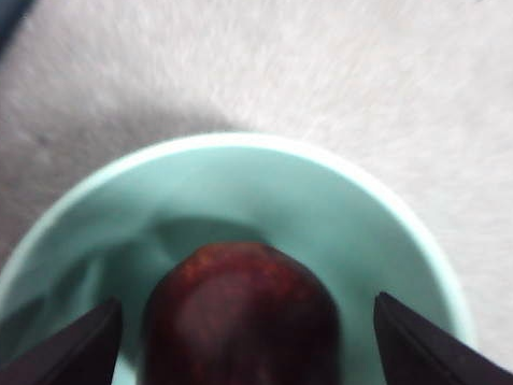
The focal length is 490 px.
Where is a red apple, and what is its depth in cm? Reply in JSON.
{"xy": [238, 371], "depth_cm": 10.7}
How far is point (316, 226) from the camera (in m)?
0.16
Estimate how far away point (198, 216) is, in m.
0.16
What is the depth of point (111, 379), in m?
0.11
